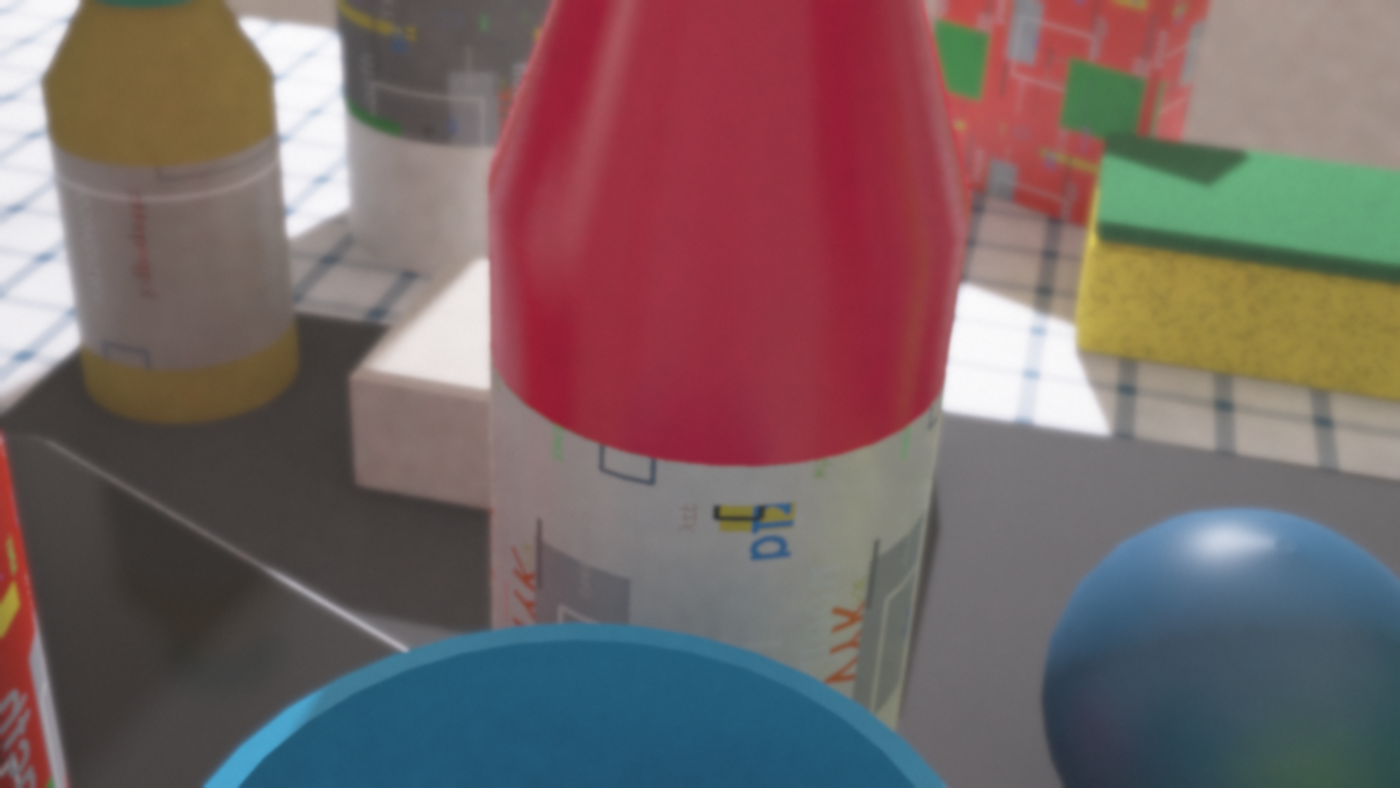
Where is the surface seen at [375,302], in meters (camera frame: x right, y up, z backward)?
(-0.089, 0.025, -0.469)

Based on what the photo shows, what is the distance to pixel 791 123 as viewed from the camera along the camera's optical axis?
0.18 meters

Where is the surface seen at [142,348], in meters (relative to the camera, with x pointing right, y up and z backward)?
(-0.130, 0.011, -0.401)

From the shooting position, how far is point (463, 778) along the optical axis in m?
0.20

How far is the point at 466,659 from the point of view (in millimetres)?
187

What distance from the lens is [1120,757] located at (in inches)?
10.72

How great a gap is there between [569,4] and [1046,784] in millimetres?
191

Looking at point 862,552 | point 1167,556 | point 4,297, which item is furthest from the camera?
point 4,297

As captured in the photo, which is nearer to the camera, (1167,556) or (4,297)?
(1167,556)

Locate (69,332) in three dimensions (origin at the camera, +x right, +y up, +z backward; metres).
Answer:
(-0.164, 0.016, -0.447)

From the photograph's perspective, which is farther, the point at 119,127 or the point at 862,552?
the point at 119,127

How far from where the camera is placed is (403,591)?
14.22 inches

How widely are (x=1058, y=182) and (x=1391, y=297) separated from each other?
0.12 metres

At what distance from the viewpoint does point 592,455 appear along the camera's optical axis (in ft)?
0.67

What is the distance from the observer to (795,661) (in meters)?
0.22

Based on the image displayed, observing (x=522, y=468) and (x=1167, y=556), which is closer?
(x=522, y=468)

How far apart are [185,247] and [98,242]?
0.02m

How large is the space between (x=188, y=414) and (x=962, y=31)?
10.44 inches

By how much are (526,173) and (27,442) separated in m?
0.23

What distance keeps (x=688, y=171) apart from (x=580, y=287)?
0.02 metres

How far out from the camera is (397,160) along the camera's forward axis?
47.0cm

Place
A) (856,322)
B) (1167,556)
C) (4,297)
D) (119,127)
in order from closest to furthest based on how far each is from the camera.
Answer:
1. (856,322)
2. (1167,556)
3. (119,127)
4. (4,297)

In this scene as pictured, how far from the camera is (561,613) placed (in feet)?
0.72
